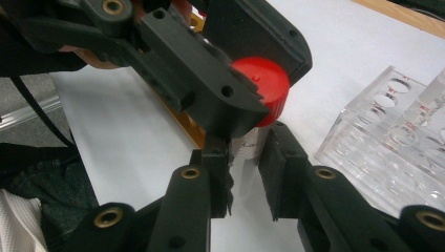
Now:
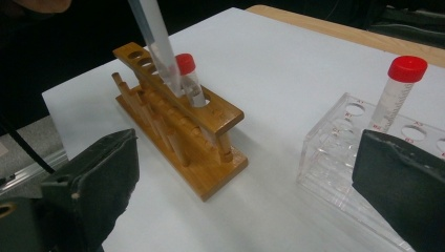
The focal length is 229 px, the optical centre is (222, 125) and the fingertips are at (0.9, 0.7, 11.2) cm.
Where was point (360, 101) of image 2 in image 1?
[406, 77]
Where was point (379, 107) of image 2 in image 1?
[431, 88]
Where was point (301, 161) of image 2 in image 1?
[330, 134]
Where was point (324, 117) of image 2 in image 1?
[366, 89]
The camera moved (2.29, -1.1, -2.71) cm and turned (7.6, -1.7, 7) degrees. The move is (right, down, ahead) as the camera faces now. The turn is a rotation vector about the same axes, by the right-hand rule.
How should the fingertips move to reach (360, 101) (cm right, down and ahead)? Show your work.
Match in image 1: (406, 77)
Lens distortion: small
With the camera's turn undone = (406, 77) rotated by (-7.6, 1.7, -7) degrees = (407, 85)
Disparity in x = 407 - 360 = 47 px
Pixels from centre = 407 - 222 = 185 px
Depth = (focal length * move right - pixels from centre * move ahead) / disparity = (229 * 2.29 - 185 * (-2.71)) / 47 = (524.41 - (-501.35)) / 47 = 1025.76 / 47 = 21.8 cm
Right of the camera = (x - centre x) * depth / focal length = (360 - 222) * 21.8 / 229 = 13.1 cm
Down from the camera = (y - centre y) * depth / focal length = (101 - 125) * 21.8 / 229 = -2.3 cm
Offset = (right, down, depth) - fingertips = (13.1, -2.3, 21.8) - (0.9, 0.7, 11.2) = (12.2, -3.0, 10.6) cm
Would the fingertips close on that exact spot? no
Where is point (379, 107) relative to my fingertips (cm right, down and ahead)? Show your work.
Match in image 1: (431, 88)
Lens distortion: small
With the camera's turn undone = (431, 88) rotated by (-7.6, 1.7, -7) degrees = (435, 92)
Disparity in x = 435 - 379 = 56 px
Pixels from centre = 435 - 222 = 213 px
Depth = (focal length * move right - pixels from centre * move ahead) / disparity = (229 * 2.29 - 213 * (-2.71)) / 56 = (524.41 - (-577.23)) / 56 = 1101.64 / 56 = 19.7 cm
Right of the camera ≈ 13.7 cm
Down from the camera ≈ -1.6 cm
Offset = (right, down, depth) - fingertips = (13.7, -1.6, 19.7) - (0.9, 0.7, 11.2) = (12.8, -2.3, 8.5) cm
Would the fingertips close on that exact spot? no
